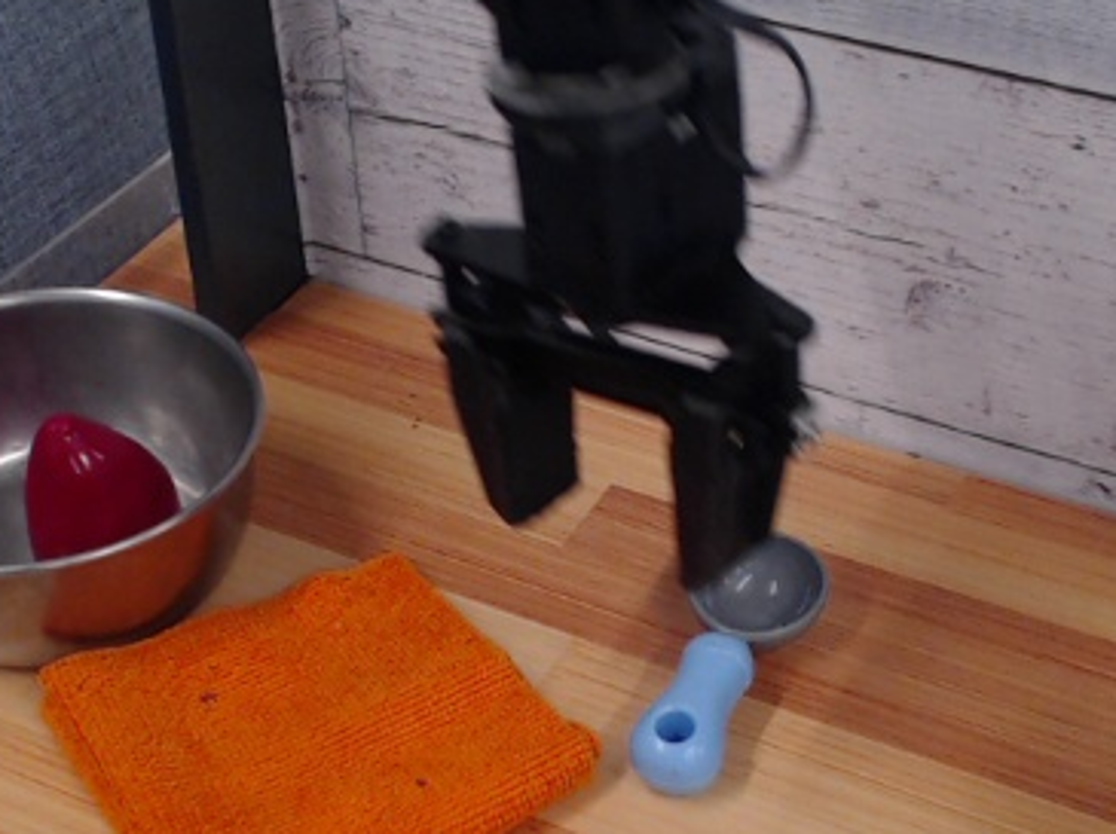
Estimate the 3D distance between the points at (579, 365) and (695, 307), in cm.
3.9
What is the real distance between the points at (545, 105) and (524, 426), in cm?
9.4
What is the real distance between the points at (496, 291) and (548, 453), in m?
0.044
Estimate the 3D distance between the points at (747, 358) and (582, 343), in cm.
4.6
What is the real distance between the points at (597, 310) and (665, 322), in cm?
1.6
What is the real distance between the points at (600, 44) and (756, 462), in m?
0.091
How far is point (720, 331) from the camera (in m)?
0.377
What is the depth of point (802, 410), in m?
0.386
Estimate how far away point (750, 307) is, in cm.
38.0
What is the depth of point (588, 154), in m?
0.369
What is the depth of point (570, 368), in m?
0.414
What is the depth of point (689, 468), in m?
0.393
